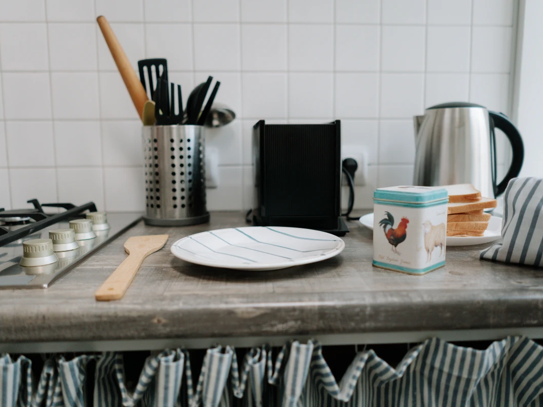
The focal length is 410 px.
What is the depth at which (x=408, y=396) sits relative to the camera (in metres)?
0.50

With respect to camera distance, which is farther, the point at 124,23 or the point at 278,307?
the point at 124,23

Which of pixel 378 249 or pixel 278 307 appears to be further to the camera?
pixel 378 249

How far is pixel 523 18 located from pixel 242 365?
1.02 meters

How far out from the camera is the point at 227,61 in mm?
991

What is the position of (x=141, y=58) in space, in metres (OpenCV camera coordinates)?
(-0.31, -0.35, 0.99)

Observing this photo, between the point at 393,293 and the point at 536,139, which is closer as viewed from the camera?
the point at 393,293

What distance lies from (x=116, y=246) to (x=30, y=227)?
16cm

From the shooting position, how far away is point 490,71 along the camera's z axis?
101 centimetres

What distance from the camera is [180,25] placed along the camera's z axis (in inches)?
38.4

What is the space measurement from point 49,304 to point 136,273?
11 cm

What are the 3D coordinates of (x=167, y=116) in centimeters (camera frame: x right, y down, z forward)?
(-21, -17, 82)

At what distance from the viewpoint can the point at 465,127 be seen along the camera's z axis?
838mm

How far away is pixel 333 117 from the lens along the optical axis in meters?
1.02

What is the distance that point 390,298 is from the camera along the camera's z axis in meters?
0.44

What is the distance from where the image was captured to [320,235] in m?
0.64

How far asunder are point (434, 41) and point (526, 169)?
16.1 inches

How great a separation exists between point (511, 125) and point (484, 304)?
0.57 meters

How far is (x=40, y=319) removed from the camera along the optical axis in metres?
0.43

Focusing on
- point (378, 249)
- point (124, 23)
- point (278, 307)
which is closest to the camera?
point (278, 307)

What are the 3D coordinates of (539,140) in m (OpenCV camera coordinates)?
(0.67, -0.16, 1.01)

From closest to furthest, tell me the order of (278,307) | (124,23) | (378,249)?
(278,307), (378,249), (124,23)

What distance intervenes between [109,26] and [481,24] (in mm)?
870
